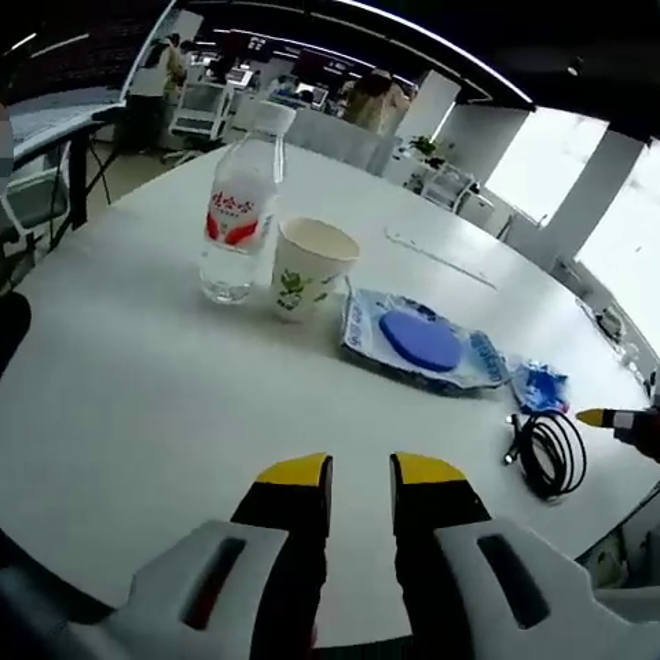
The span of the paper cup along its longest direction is 9.2 cm.
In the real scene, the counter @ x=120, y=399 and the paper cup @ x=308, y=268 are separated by 17.4 cm, point to point.
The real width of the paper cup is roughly 5.8 cm.
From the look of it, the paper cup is 22.4 cm from the camera.
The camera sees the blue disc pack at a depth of 31.0 cm.
